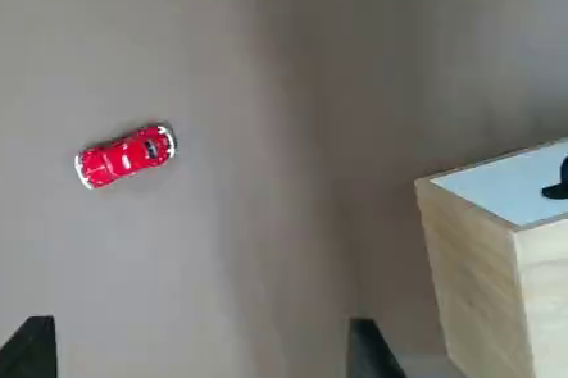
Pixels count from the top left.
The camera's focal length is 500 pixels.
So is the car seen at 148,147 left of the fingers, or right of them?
Left
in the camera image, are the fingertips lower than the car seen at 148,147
Yes
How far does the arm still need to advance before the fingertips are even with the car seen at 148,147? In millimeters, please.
427 mm
